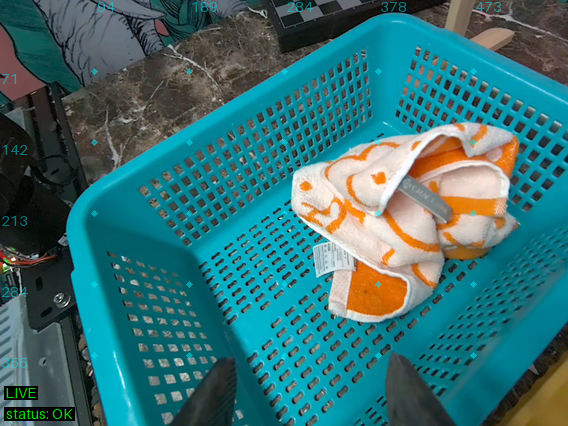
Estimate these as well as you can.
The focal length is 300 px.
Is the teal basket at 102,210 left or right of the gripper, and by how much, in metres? Probably 0.160 meters to the left.
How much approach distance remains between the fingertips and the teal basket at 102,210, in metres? 0.141 meters along the approach axis.
